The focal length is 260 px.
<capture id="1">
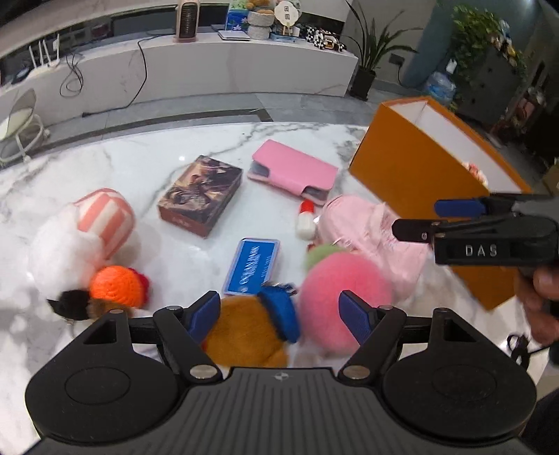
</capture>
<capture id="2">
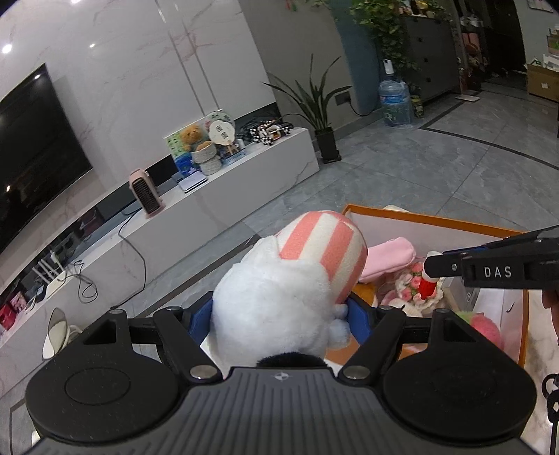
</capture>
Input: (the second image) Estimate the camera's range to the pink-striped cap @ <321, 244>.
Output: 12.2 cm
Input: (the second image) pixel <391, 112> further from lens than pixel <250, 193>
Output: yes
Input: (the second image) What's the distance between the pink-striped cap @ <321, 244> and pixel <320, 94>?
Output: 163.7 cm
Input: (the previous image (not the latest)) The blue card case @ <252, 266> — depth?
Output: 22.8 cm
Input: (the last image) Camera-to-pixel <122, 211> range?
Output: 145.1 cm
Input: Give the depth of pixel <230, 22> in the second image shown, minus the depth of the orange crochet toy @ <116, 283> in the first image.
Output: 103.6 cm
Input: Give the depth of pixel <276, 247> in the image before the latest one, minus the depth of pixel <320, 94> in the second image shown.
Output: -123.7 cm
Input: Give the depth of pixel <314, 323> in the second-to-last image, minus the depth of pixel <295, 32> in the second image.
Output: -125.7 cm
